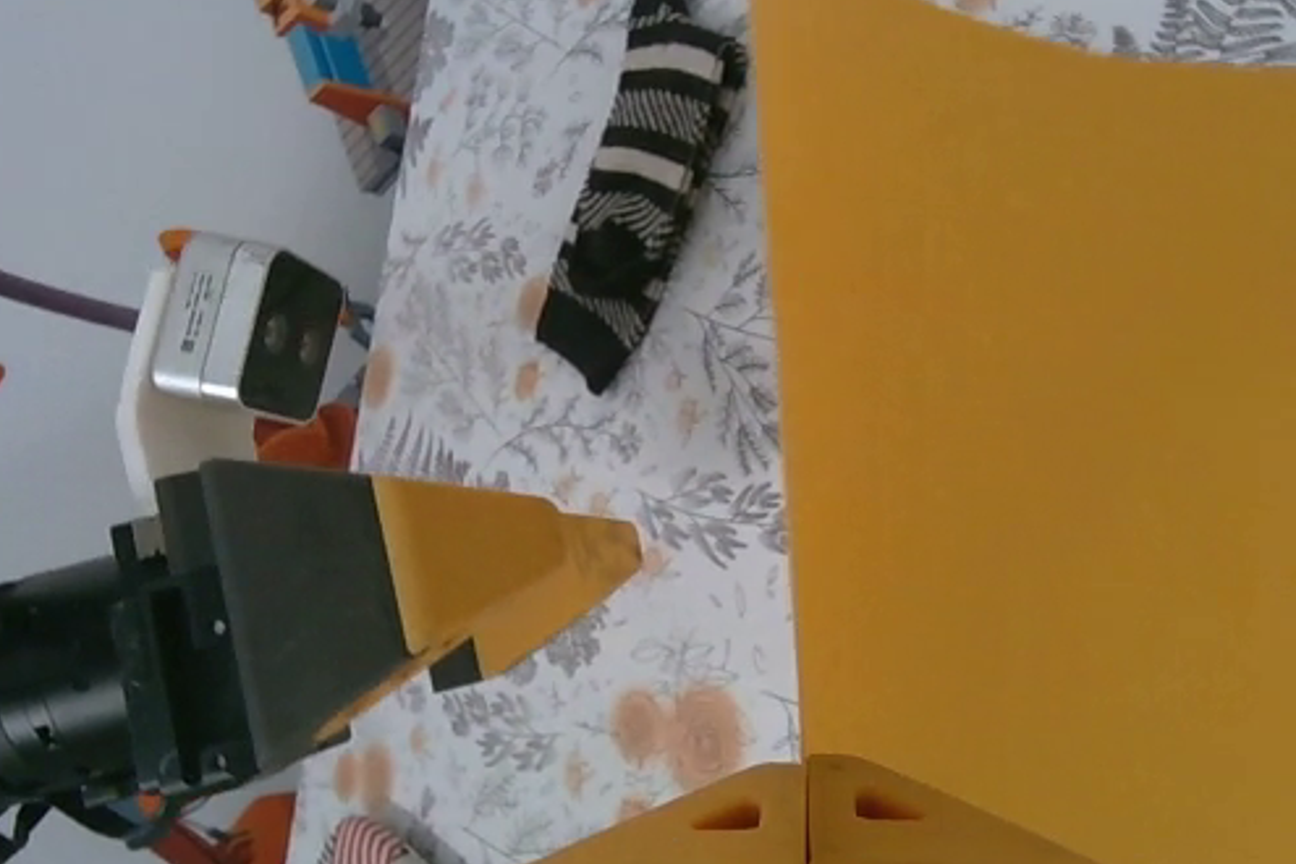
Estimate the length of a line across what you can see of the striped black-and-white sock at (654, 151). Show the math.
Actual span ≈ 16.3 cm
Opposite edges: (586, 383), (693, 21)
Apparent span = √((693 - 586)² + (383 - 21)²) = 377 px
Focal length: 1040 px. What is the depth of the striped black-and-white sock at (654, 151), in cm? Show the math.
Depth = focal length · actual span / apparent span = 1040 · 16.3 / 377 = 45.0 cm
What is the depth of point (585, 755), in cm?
45.0
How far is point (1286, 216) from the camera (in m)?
0.256
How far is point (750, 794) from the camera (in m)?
0.084
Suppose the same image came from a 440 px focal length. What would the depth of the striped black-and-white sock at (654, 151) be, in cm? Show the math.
Depth = focal length · actual span / apparent span = 440 · 16.3 / 377 = 19.0 cm
